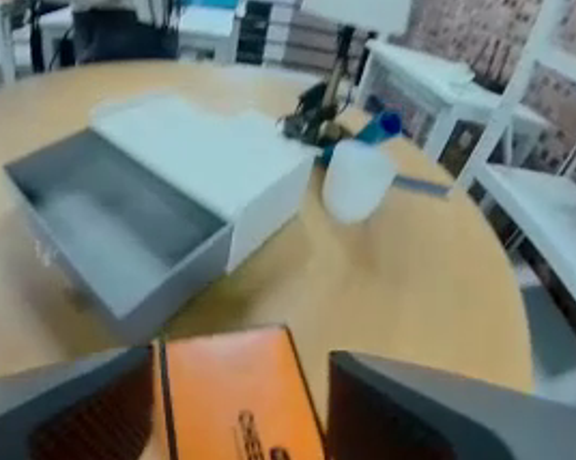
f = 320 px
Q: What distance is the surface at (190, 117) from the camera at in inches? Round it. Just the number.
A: 14
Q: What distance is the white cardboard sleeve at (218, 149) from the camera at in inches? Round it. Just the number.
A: 12
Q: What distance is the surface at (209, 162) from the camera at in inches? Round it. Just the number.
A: 12
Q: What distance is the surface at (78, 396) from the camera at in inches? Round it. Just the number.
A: 3
